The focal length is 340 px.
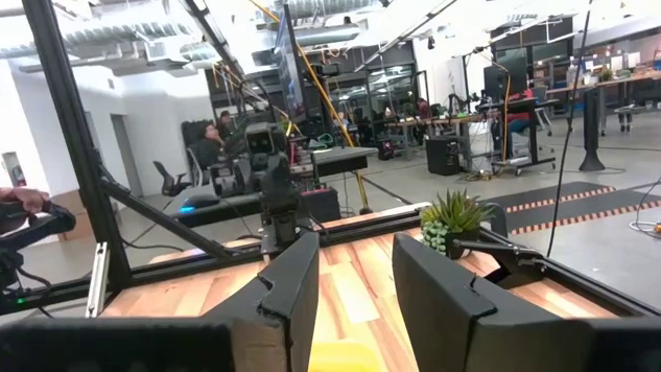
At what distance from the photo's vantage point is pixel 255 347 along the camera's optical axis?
0.05 metres

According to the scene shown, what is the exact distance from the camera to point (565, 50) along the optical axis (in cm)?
524.8

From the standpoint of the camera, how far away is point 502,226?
705mm

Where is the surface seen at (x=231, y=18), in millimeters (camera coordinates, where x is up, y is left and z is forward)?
(2255, 1336, 4512)

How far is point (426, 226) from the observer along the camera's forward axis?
24.12 inches

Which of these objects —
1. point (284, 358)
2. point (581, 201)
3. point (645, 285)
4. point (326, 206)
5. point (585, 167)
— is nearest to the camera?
point (284, 358)

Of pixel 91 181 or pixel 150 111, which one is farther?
pixel 150 111

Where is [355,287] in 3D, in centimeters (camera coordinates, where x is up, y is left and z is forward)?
(-17.2, -4.2, 57.0)

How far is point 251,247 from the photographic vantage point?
77.9 cm

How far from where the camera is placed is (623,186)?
10.432 ft

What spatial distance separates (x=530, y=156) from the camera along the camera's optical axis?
13.749 ft

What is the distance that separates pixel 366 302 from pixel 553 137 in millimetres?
5602

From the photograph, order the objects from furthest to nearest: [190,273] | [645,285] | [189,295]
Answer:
[645,285], [190,273], [189,295]

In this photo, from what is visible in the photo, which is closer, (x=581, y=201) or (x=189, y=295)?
(x=189, y=295)

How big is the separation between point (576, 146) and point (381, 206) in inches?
127.13

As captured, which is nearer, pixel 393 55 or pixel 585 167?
pixel 585 167

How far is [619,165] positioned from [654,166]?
28.1 cm

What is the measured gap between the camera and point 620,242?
7.337 feet

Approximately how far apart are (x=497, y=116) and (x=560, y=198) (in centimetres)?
133.5

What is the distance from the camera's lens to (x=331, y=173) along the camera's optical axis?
1239mm

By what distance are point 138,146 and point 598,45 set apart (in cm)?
735.5

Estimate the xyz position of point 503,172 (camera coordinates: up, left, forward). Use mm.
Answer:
(169, -2255, 4400)

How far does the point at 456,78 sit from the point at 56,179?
575.5cm
